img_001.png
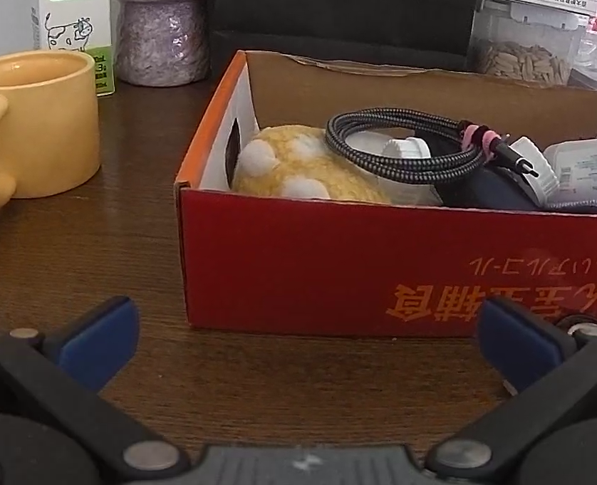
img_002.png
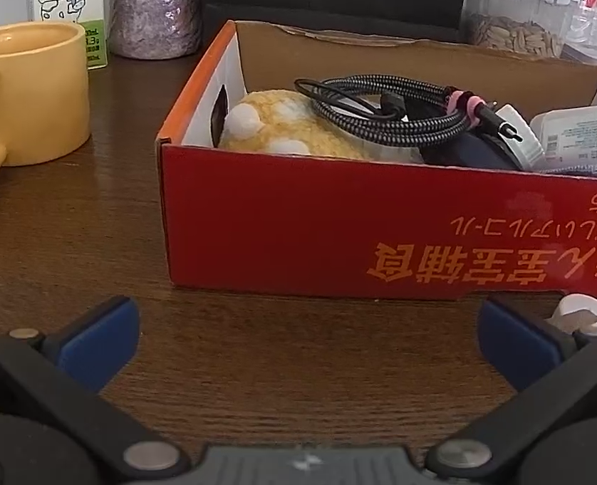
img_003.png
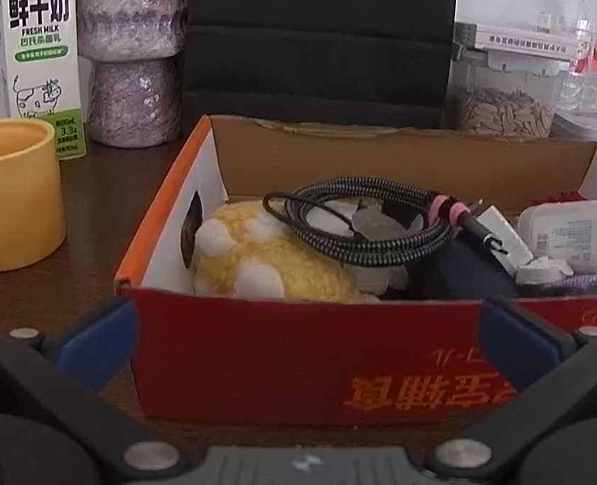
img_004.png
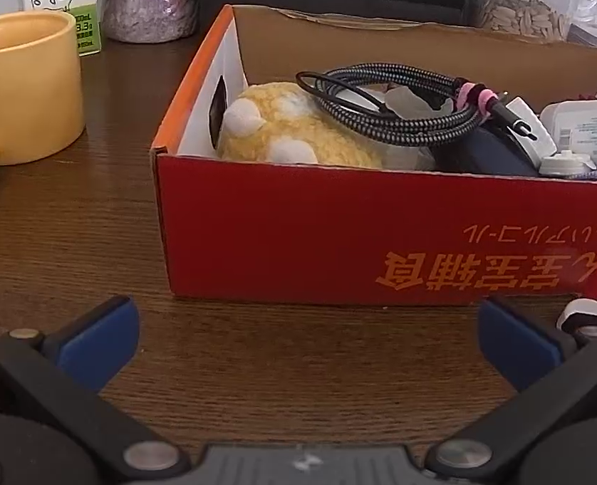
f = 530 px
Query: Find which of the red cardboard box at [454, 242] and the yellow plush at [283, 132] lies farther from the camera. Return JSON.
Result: {"estimate": "yellow plush"}
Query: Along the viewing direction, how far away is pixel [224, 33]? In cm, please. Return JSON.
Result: {"estimate_cm": 31.9}
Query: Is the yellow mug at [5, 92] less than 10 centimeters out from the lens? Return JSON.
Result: {"estimate": false}
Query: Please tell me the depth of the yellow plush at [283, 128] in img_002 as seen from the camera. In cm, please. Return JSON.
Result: {"estimate_cm": 26.0}
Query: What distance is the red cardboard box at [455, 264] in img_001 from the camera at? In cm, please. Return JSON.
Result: {"estimate_cm": 20.8}
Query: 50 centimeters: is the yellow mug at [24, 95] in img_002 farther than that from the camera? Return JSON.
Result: {"estimate": false}
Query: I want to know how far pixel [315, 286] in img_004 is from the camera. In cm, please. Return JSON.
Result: {"estimate_cm": 21.7}
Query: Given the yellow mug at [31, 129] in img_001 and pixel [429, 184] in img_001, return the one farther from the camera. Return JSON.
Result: {"estimate": "yellow mug at [31, 129] in img_001"}
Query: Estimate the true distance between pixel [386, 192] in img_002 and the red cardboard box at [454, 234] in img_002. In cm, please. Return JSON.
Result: {"estimate_cm": 3.7}
